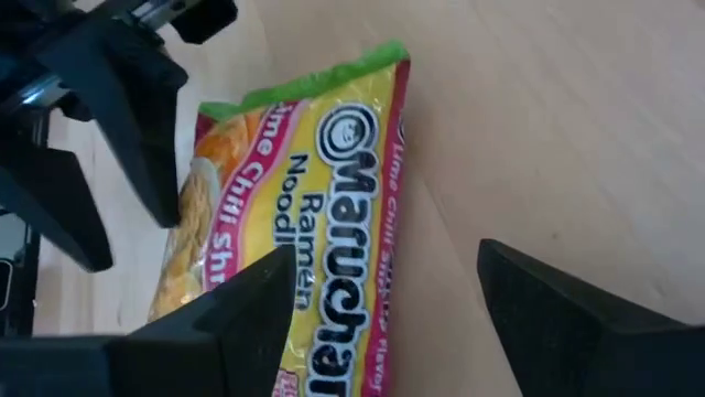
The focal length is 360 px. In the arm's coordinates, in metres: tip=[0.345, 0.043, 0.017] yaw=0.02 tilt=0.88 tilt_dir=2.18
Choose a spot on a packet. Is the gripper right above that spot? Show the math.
Packet: at (308, 210)
Spot straight below the gripper: (400, 262)
Error right in the picture ≈ -0.023 m
Error up in the picture ≈ 0.016 m
Picture right, in the arm's axes = (cos(yaw), sin(yaw)) = (cos(0.02), sin(0.02)) = (1.000, 0.020)
Picture up, in the arm's axes = (-sin(yaw), cos(yaw)) = (-0.020, 1.000)
Move = error right · picture right + error up · picture up = -0.023 · (1.000, 0.020) + 0.016 · (-0.020, 1.000) = (-0.023, 0.016) m
Goal = tip + move = (0.345, 0.043) + (-0.023, 0.016) = (0.322, 0.059) m
Length of the move = √((-0.023)² + 0.016²) = 0.028 m
Lined up (within 0.02 m)? 0.028 ≥ 0.02, so no
